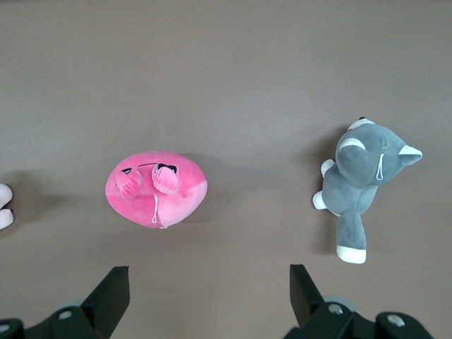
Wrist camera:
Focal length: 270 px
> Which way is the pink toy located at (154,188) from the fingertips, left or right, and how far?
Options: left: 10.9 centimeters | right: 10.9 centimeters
left: 10.9 centimeters
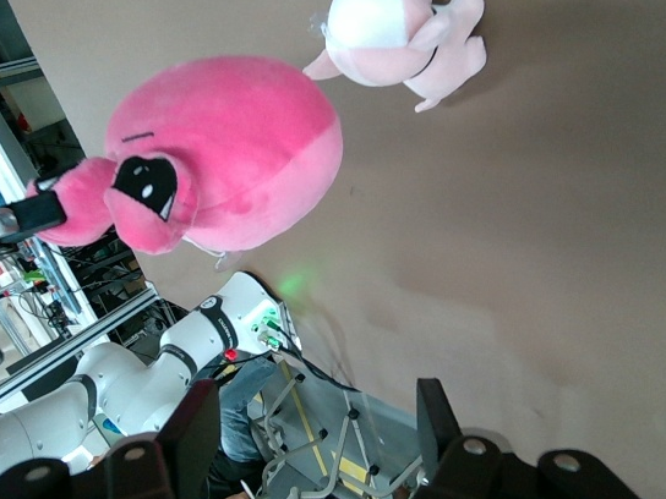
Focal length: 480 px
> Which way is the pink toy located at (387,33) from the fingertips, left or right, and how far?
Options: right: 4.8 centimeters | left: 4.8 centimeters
right: 4.8 centimeters
